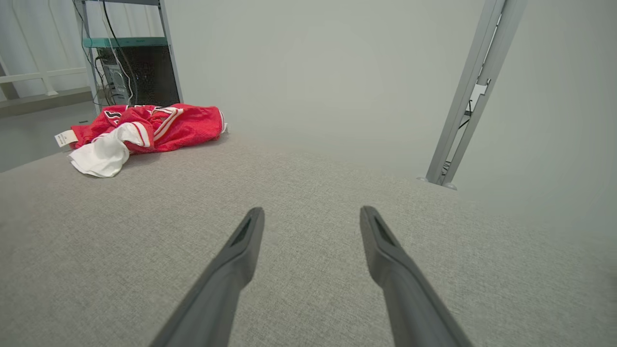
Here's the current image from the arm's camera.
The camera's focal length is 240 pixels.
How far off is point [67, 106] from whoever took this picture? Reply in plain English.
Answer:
The camera is 178.4 centimetres from point [67, 106].
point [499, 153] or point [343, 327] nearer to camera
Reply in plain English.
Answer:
Point [343, 327] is in front.
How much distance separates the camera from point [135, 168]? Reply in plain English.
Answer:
34.3 centimetres, roughly.
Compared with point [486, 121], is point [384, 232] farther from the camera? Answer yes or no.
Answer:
no
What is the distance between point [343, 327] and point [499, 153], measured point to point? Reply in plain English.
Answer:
approx 61.2 centimetres
